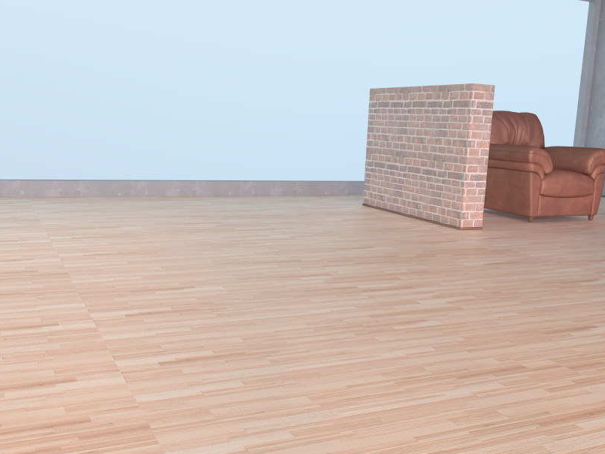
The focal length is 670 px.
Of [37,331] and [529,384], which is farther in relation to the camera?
[37,331]

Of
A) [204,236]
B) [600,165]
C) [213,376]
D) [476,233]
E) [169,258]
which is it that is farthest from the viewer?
[600,165]

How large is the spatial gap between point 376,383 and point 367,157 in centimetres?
432

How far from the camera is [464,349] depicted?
2.25 metres

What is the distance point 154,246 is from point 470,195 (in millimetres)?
2390

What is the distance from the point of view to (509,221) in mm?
5526

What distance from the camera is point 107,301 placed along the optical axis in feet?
8.56

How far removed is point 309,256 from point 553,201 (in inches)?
111

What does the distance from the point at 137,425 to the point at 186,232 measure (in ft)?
9.00

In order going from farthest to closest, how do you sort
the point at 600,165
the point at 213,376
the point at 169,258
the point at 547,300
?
the point at 600,165
the point at 169,258
the point at 547,300
the point at 213,376

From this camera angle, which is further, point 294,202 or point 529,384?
point 294,202

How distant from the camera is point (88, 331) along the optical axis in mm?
2241

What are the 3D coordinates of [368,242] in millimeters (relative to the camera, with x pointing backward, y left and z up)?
(-4220, -419, -98)

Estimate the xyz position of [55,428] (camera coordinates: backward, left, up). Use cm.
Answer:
(-155, 58, -47)

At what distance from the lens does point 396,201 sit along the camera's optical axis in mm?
5670

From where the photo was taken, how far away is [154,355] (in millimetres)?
2052

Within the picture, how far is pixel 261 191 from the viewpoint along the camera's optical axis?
6.59m

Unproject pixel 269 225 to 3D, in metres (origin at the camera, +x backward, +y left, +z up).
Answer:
(-4.70, 0.23, 0.01)

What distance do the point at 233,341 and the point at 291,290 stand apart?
0.74 m

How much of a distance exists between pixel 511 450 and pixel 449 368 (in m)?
0.52

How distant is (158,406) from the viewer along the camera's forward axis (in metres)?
1.69

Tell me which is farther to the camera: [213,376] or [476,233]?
[476,233]

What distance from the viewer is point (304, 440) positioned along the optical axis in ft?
5.06
